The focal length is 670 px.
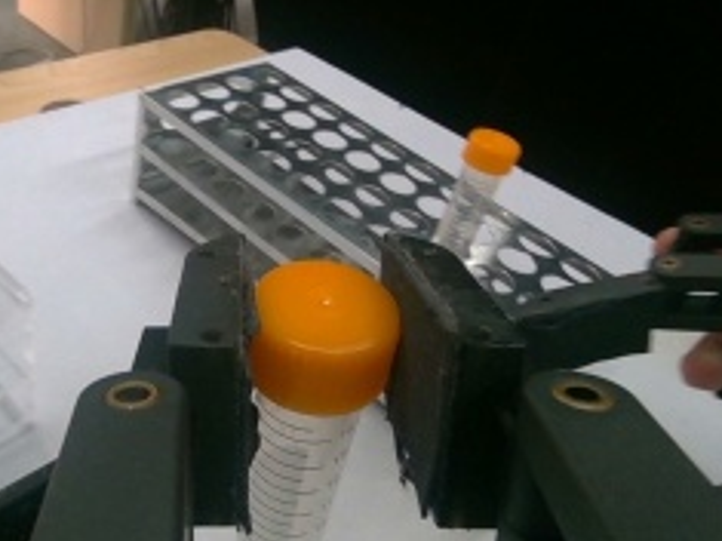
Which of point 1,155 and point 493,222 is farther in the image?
point 1,155

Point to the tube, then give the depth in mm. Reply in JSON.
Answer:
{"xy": [299, 434], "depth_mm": 102}

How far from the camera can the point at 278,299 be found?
0.101 m

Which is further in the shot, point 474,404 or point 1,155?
point 1,155

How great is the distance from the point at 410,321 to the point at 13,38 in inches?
87.95

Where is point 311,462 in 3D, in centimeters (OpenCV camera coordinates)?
(-0.8, 3.2, 11.0)

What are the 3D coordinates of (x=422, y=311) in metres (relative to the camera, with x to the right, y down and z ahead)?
(0.008, 0.006, 0.092)

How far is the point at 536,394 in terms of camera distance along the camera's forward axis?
0.076m

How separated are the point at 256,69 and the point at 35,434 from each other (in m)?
0.254

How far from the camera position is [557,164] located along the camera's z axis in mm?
1179

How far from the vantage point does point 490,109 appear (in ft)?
4.014

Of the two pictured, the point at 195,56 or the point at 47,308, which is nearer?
the point at 47,308

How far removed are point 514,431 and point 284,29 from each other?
151.9cm

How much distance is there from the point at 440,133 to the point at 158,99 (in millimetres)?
290

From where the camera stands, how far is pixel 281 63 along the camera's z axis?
2.004ft

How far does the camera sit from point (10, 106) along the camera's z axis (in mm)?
469

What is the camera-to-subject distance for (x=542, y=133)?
117.7cm

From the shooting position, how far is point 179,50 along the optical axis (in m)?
0.619
